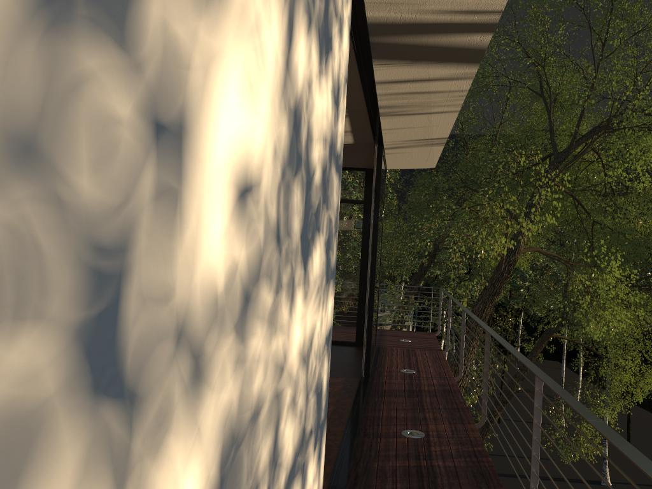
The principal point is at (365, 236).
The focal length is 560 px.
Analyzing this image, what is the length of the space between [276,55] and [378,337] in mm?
8509

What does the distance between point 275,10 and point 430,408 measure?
485cm

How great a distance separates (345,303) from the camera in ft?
25.7

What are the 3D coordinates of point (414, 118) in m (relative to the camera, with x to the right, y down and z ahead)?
(0.44, -1.06, 5.07)

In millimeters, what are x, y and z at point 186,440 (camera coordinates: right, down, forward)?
(-80, 92, 253)

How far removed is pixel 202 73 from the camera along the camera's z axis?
0.25 metres

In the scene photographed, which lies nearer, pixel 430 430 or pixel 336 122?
pixel 336 122

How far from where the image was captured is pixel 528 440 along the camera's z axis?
37269 mm

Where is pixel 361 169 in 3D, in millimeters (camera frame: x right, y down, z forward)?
(-56, -938, 7874)

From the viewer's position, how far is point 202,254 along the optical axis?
0.26 meters

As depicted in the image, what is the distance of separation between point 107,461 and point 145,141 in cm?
11

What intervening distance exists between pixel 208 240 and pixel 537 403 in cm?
293

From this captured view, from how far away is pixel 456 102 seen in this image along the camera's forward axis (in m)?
4.71

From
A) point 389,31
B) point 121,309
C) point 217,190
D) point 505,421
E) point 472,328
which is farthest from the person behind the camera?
point 505,421

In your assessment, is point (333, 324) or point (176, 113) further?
point (333, 324)

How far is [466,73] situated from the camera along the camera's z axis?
3.92 metres

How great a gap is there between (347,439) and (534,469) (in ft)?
4.82

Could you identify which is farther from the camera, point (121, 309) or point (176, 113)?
point (176, 113)

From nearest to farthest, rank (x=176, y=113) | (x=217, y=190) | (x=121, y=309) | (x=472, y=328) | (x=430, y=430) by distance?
(x=121, y=309), (x=176, y=113), (x=217, y=190), (x=430, y=430), (x=472, y=328)

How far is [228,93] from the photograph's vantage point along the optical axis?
0.93 feet

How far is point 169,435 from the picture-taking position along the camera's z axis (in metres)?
0.23

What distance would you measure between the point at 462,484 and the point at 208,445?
3.38m

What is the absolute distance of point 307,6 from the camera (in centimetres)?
48
